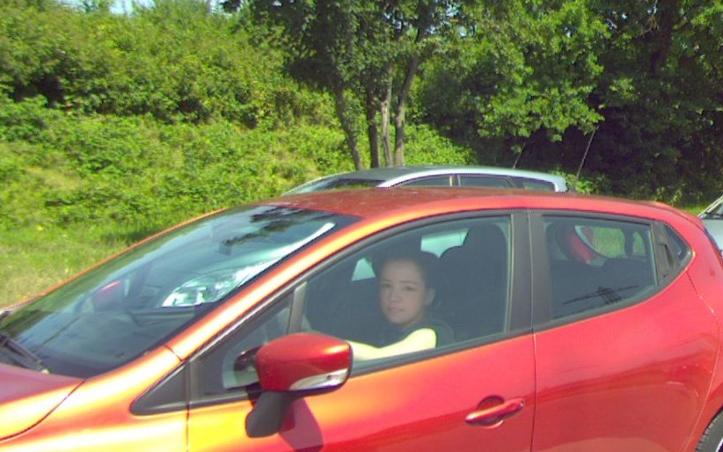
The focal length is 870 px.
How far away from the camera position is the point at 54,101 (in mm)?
21915

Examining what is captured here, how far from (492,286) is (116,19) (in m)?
23.2

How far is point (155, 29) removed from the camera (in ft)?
84.7

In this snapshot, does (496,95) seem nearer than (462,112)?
Yes

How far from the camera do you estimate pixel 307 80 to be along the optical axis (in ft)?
42.1

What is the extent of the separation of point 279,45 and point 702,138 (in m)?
23.6

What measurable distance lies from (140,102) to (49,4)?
4.42 metres

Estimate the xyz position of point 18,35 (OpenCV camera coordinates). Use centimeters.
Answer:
(-763, -423, 2159)

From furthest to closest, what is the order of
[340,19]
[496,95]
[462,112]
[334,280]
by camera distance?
[462,112] → [496,95] → [340,19] → [334,280]

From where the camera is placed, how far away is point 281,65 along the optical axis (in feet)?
41.6

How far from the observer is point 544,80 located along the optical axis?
24443 millimetres

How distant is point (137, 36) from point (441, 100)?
8890 mm

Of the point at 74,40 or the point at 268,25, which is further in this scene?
the point at 74,40

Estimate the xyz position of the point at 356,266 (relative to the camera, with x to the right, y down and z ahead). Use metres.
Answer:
(-0.01, 0.17, 3.99)

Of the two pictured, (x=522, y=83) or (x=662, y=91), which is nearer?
(x=522, y=83)

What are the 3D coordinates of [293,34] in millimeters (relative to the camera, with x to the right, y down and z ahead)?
(-896, -2546, 12306)

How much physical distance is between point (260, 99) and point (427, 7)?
1147 centimetres

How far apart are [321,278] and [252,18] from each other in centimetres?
906

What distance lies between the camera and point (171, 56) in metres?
23.7

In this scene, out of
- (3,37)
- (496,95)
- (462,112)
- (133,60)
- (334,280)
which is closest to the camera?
(334,280)

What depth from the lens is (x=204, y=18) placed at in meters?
27.3

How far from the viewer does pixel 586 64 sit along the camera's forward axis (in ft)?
80.3

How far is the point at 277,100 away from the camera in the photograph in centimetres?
2474
